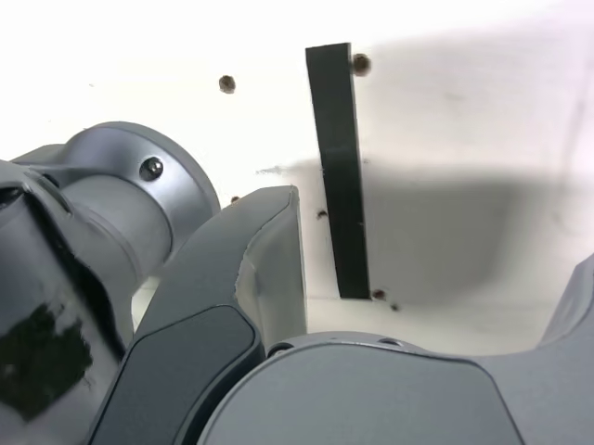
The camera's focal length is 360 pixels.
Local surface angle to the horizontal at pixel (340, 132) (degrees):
0
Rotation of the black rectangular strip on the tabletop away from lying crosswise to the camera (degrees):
80
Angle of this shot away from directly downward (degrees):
35
